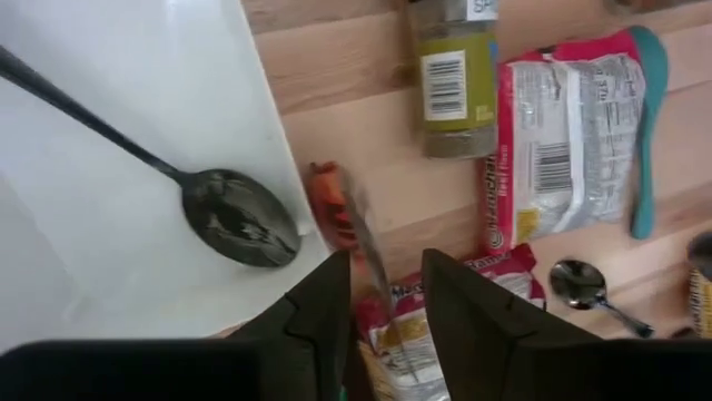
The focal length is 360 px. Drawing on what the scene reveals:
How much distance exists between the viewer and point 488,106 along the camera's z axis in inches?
7.51

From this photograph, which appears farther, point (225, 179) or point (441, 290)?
point (225, 179)

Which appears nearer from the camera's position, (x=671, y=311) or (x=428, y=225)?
(x=428, y=225)

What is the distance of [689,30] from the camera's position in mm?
276

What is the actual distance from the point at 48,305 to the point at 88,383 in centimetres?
21.1

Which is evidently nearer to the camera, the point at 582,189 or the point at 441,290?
the point at 441,290

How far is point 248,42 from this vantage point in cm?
18.5

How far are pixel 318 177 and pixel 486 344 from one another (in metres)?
0.141

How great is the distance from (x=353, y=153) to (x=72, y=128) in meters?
0.143

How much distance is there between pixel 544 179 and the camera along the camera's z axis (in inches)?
8.69

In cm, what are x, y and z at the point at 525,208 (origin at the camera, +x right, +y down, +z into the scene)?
(10.6, 0.3, 22.8)

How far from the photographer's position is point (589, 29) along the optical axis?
24.7 cm

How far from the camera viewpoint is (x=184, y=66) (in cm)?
17.8

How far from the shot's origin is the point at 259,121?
197 millimetres

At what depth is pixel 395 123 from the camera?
0.224 metres

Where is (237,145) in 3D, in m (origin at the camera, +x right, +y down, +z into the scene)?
(-0.066, -0.032, 0.197)

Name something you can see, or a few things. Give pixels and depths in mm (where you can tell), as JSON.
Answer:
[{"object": "small food packet", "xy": [329, 194]}, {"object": "red ramen pack", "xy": [562, 133], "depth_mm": 216}, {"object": "spice jar", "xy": [455, 77], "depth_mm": 183}, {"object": "teal spoon", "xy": [648, 123]}, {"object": "white tray", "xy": [132, 133], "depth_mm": 180}, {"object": "black spoon", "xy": [228, 214], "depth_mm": 189}]

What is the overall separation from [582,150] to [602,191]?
32 millimetres
